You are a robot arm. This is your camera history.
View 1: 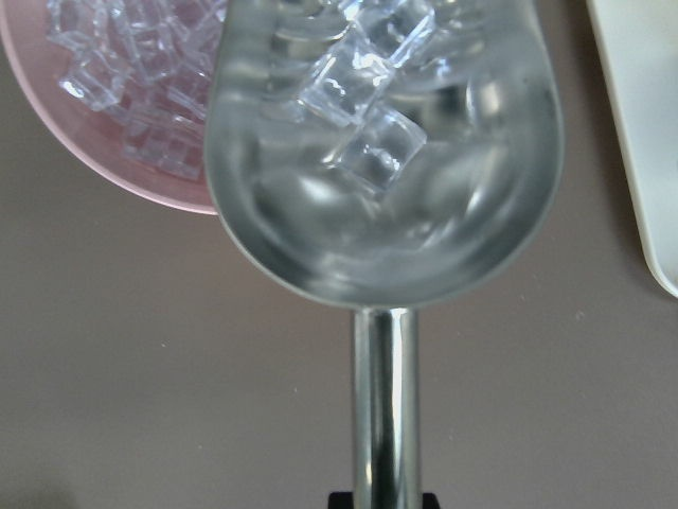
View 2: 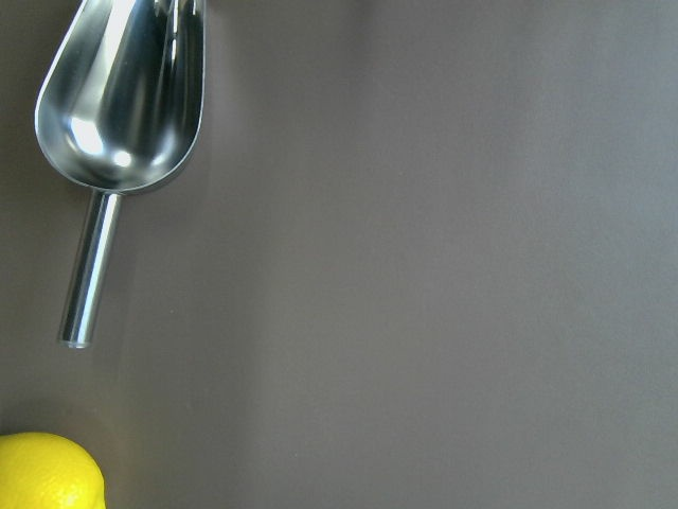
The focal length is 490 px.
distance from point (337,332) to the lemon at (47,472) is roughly 20.2 cm
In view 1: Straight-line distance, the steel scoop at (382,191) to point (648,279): 22.8 cm.
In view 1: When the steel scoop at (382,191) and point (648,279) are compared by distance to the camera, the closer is the steel scoop at (382,191).
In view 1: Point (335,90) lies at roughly 13.8 cm from the camera.
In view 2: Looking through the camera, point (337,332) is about 34.6 cm away.
